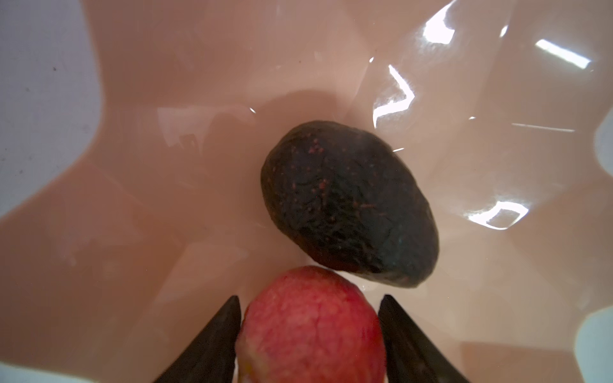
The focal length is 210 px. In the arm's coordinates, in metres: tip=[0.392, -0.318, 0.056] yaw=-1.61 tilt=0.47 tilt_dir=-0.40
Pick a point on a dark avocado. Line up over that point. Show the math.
Dark avocado: pixel (345, 201)
Going straight down, the gripper lands at: (306, 311)
Gap right in the picture: about 0.012 m
Gap up in the picture: about 0.047 m
Picture right, in the arm's axes = (cos(yaw), sin(yaw)) = (cos(-1.61), sin(-1.61)) = (-0.039, -0.999)
Picture up, in the arm's axes = (-sin(yaw), cos(yaw)) = (0.999, -0.039)
Move = gap right * picture right + gap up * picture up = 0.012 * (-0.039, -0.999) + 0.047 * (0.999, -0.039) = (0.046, -0.014) m
Goal = tip + move = (0.392, -0.318) + (0.046, -0.014) = (0.438, -0.332) m
Distance to move = sqrt(0.046^2 + (-0.014)^2) = 0.048 m
Lined up to begin with (within 0.02 m)? 0.048 >= 0.02, so no
